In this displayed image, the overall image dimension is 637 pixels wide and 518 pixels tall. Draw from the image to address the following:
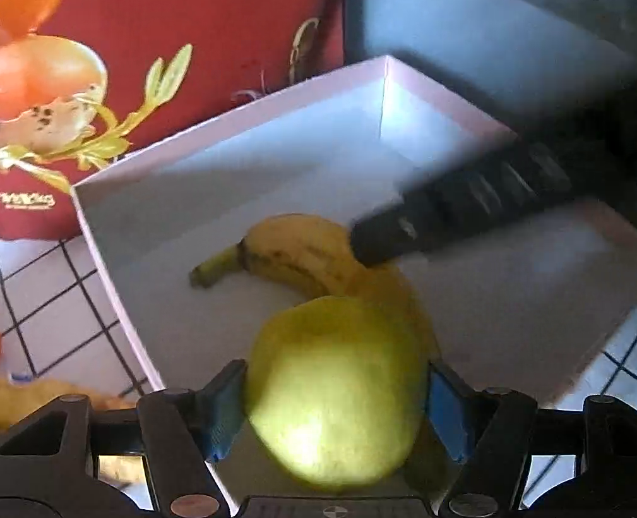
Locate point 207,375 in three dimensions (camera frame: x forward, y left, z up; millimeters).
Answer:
(209, 51, -53)

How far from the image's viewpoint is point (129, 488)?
0.175 metres

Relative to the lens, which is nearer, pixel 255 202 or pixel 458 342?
pixel 458 342

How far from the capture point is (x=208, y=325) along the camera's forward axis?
22.5 centimetres

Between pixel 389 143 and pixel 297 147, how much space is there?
72 mm

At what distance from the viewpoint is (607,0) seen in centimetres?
17.8

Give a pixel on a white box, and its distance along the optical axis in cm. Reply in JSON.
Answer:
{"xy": [383, 116], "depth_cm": 29.5}

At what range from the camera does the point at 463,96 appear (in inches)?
10.64

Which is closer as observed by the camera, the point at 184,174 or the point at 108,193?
the point at 108,193

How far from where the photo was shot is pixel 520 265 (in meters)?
0.242

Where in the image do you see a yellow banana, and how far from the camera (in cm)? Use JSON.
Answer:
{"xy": [307, 255], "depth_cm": 21.5}

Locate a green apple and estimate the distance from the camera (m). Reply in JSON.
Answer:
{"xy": [336, 394], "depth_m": 0.115}

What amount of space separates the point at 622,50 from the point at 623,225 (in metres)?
0.083

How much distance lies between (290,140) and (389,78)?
0.241ft

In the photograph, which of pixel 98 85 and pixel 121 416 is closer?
pixel 121 416

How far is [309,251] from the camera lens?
0.215 meters

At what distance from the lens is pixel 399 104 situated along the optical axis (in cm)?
27.7

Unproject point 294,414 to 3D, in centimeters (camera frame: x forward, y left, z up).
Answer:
(11.7, 0.6, -4.0)

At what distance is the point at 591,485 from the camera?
5.9cm

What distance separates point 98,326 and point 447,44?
0.256 meters
